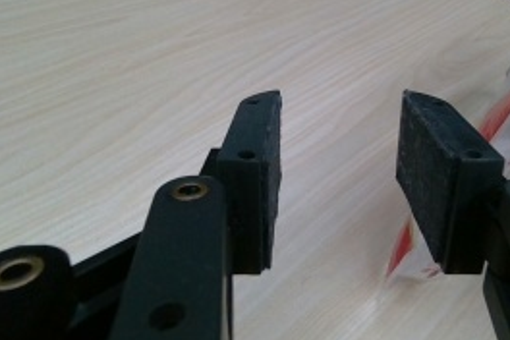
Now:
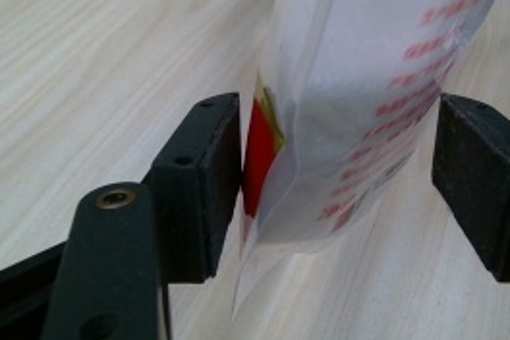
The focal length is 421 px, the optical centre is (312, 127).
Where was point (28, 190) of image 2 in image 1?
[296, 188]
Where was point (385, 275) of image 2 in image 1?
out of view
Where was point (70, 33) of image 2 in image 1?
[328, 96]
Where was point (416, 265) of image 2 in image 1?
out of view
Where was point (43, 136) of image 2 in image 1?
[307, 158]
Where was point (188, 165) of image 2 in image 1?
on the gripper
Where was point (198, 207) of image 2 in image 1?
on the gripper
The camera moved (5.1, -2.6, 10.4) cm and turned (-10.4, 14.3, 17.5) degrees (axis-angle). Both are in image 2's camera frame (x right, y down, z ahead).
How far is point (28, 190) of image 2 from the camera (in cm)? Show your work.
In image 1: (296, 188)
Lens distortion: small
Without the rotation = (296, 188) rotated by (10.4, -14.3, -17.5) degrees = (198, 131)
Disparity in x = 198 - 28 = 170 px
Pixels from centre = 198 - 312 = -114 px
Depth = (focal length · move right - pixels from centre · move ahead) / disparity = (421 · 5.1 - (-114) · 10.4) / 170 = (2147.1 - (-1185.6)) / 170 = 3332.7 / 170 = 19.6 cm
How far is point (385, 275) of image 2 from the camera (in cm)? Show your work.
In image 1: out of view, so can't triangulate
Depth by eye ≈ 20.0 cm
